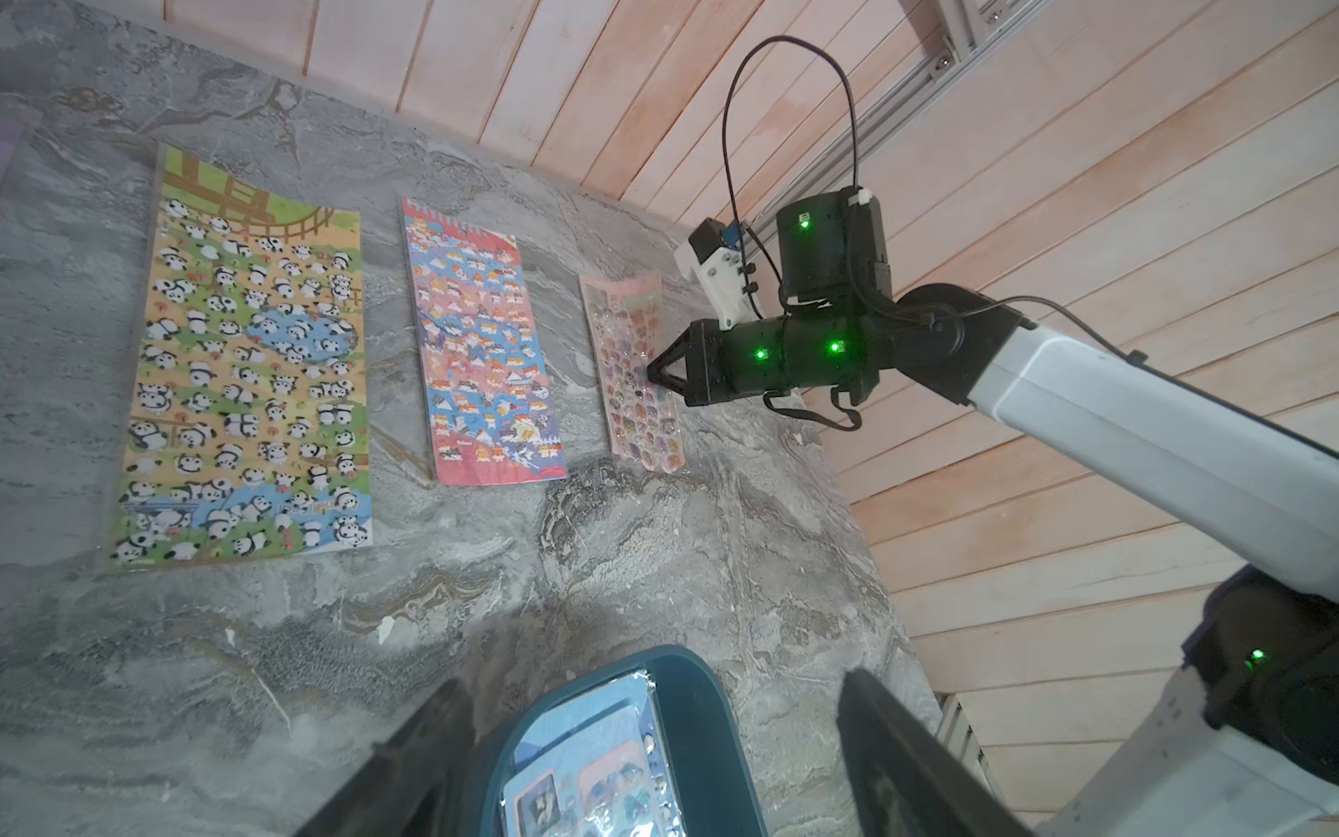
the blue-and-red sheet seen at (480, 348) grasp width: 9.2 cm
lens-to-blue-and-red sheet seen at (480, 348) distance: 35.6 cm
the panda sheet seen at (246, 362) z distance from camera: 25.3 cm
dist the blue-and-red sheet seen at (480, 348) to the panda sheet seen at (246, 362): 13.7 cm
